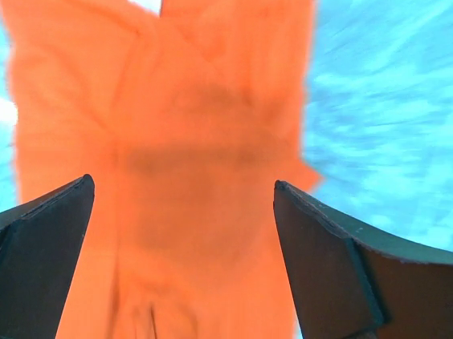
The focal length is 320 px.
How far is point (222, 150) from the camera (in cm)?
25.4
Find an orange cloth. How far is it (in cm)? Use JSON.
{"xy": [175, 106], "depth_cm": 25.2}
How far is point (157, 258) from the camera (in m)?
0.249
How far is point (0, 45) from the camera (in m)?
0.223
